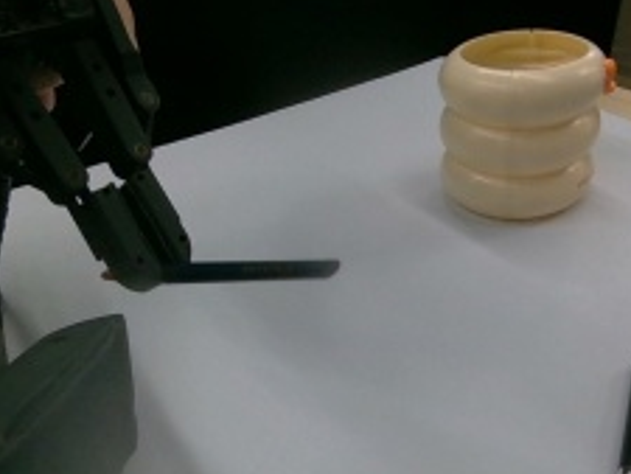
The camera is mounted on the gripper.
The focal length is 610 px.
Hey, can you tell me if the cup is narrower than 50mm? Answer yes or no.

no

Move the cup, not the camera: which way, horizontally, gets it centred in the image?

left

